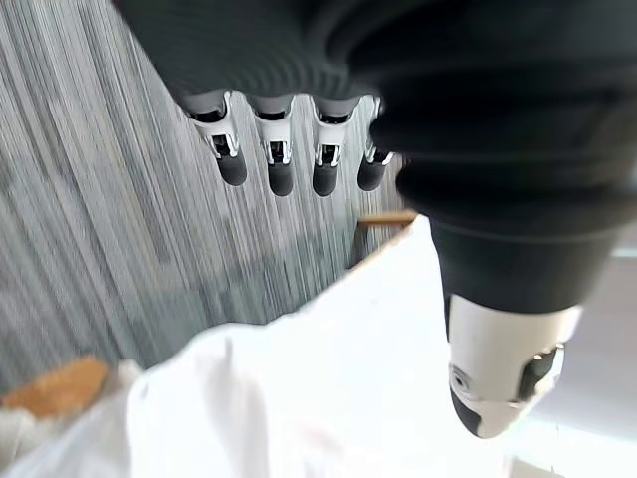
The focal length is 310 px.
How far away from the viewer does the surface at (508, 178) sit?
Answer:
~2.5 in.
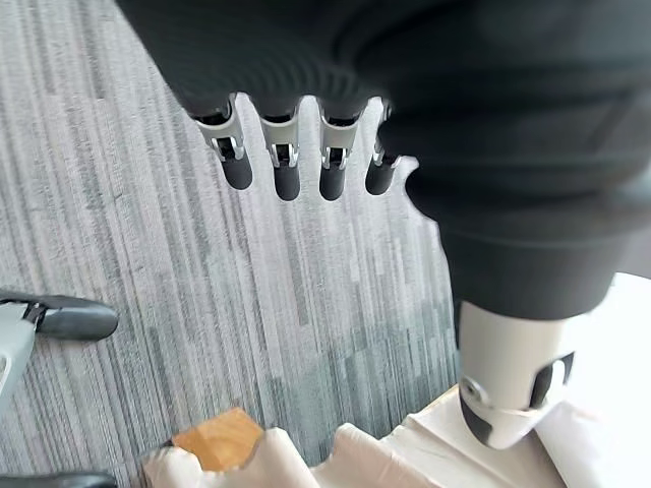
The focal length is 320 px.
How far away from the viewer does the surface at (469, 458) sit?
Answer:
~16.6 in.
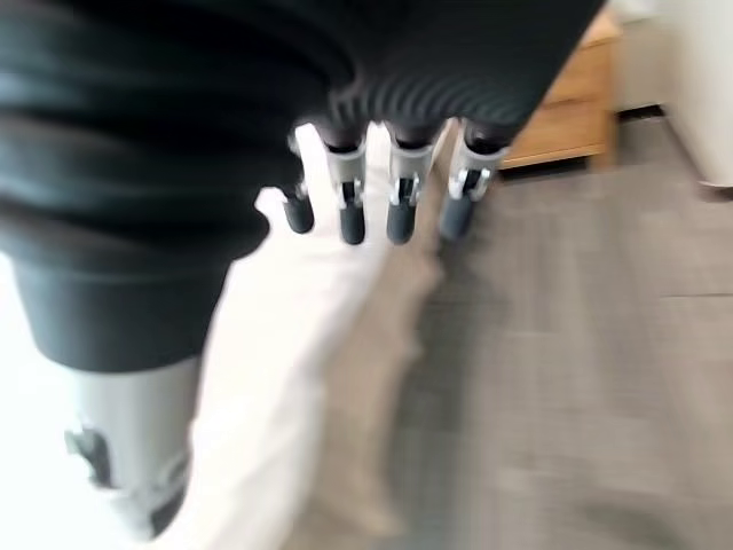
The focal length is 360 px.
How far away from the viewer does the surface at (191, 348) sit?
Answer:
~3.0 in.
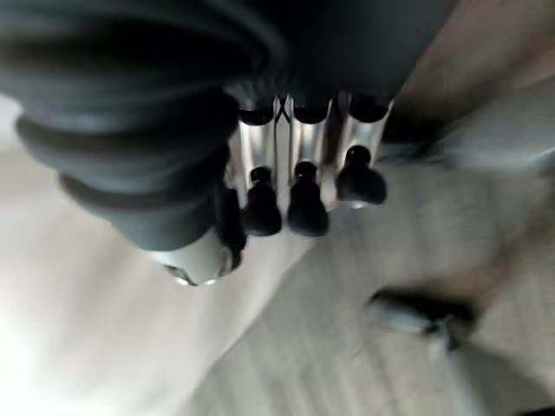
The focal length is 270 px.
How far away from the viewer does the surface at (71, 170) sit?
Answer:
~2.0 in.
